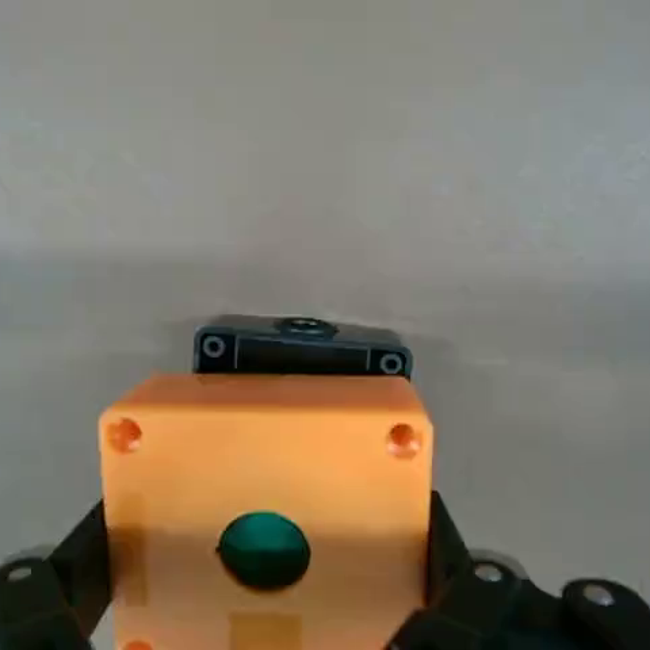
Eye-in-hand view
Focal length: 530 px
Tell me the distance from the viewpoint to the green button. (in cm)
12.1
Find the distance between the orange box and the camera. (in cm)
11.9
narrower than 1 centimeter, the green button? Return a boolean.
False
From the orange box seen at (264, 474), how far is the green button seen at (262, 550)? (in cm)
1.9
